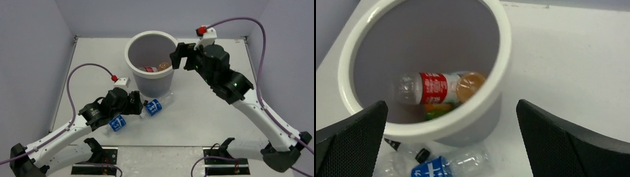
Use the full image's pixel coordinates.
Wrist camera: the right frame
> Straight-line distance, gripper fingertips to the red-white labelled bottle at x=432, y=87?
278 millimetres
